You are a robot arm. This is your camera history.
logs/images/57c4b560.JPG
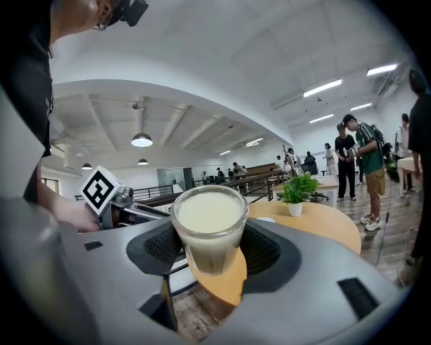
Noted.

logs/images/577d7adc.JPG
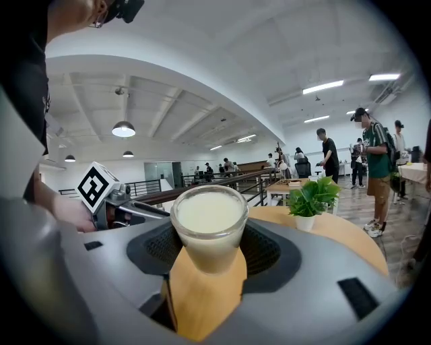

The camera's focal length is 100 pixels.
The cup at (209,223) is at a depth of 0.06 meters.
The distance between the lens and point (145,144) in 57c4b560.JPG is 2.37 meters.
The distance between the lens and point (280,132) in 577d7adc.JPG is 4.12 meters.
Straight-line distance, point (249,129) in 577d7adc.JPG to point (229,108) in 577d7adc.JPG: 4.50 meters.
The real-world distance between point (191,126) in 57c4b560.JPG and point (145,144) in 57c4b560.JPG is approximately 2.92 meters.
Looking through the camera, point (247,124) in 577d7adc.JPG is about 4.88 meters away.
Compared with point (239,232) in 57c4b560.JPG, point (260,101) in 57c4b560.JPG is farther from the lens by 2.56 meters.
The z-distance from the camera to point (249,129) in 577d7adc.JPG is 5.55 meters.
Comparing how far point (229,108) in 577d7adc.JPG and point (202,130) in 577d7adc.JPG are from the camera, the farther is point (202,130) in 577d7adc.JPG.
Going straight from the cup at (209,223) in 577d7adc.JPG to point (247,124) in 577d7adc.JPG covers 5.66 meters.
